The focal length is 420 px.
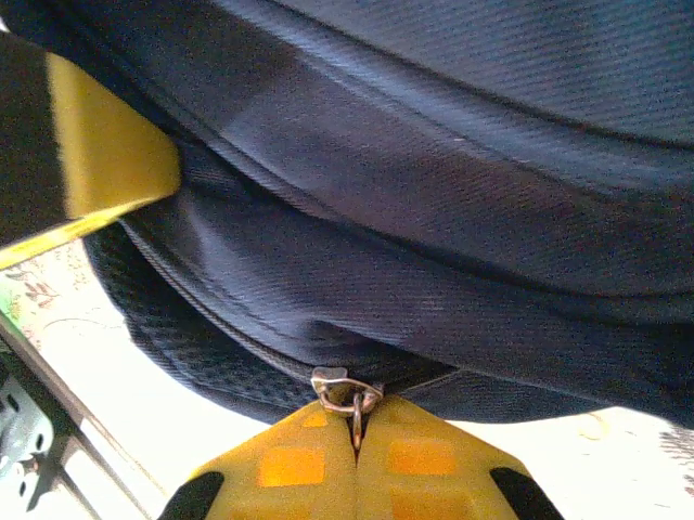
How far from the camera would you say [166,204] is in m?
0.12

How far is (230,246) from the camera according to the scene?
107 millimetres

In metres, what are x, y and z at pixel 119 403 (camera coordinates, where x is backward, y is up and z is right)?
(-0.230, -0.079, -0.126)

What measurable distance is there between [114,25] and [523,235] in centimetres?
12.3

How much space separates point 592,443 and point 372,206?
103mm

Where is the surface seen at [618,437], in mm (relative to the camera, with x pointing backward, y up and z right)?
(-127, -54, 82)

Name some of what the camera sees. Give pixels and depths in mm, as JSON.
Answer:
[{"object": "backpack", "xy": [434, 217], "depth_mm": 97}]

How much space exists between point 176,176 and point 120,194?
2.1cm

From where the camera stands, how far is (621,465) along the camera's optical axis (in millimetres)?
126

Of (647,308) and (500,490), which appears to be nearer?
(500,490)

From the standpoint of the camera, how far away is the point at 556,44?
0.08 metres

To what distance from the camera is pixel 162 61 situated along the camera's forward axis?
0.366ft

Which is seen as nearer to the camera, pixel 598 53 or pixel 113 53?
pixel 598 53

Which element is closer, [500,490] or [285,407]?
[500,490]

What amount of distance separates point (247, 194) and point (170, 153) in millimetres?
25

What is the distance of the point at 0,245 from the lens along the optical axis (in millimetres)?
81

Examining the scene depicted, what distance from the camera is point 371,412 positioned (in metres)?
0.08

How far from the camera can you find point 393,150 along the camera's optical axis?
0.316 ft
